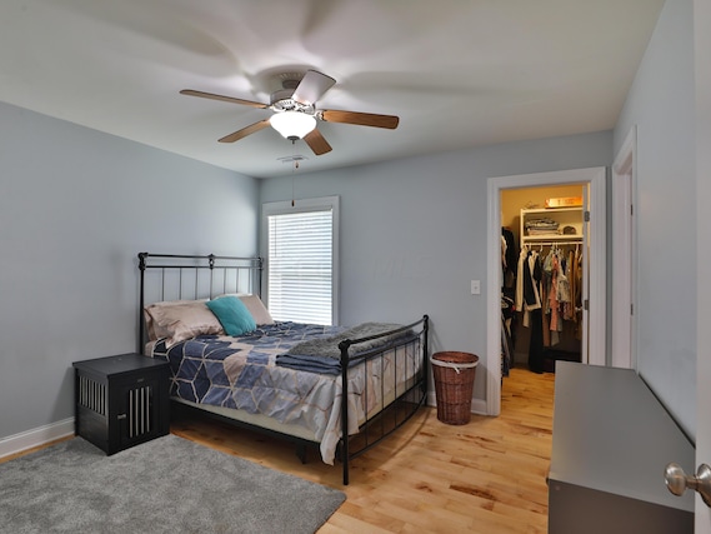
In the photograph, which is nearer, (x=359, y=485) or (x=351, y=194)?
(x=359, y=485)

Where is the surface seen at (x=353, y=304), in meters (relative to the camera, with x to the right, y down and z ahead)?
(-0.03, 0.41, 4.05)

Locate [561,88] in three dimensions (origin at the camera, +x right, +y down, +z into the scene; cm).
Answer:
(127, -110, 232)

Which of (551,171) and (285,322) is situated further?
(285,322)

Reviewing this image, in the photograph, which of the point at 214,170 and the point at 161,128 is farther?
the point at 214,170

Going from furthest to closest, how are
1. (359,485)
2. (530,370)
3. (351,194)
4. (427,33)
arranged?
(530,370) → (351,194) → (359,485) → (427,33)

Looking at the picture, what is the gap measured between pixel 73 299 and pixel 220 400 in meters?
1.43

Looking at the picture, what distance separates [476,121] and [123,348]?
3479 mm

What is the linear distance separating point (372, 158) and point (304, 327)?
6.13 ft

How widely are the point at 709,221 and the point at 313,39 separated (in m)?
1.75

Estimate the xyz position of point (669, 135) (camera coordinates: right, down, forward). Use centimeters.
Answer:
(122, -51, 146)

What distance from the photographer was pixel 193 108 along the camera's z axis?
259cm

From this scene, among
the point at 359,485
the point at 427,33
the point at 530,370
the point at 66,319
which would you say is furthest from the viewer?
the point at 530,370

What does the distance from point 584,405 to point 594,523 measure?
0.60 m

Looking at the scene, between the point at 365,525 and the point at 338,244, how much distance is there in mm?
2733

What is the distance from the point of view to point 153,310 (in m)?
3.27

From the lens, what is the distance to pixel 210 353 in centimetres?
288

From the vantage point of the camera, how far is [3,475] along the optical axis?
2289 mm

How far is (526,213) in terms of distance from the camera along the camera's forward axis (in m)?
5.12

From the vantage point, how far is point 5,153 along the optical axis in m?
2.56

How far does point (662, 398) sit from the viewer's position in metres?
1.49

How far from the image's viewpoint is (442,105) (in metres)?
2.57

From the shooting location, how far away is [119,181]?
10.5 feet
